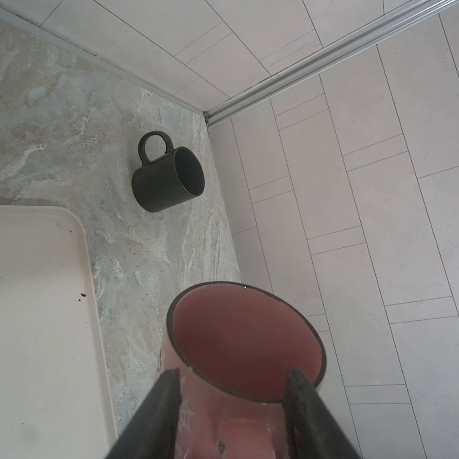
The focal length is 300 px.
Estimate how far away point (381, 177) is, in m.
0.684
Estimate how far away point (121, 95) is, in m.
0.549
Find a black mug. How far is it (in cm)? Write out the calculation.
Pixel: (167, 181)
Edges: (131, 180), (195, 156)
Apparent span = √((195 − 131)² + (180 − 156)²) = 68 px
True span ≈ 11.4 cm
Depth = focal length × true span ÷ apparent span = 300 × 11.4 ÷ 68 = 50.3 cm
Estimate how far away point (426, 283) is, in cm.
64.4
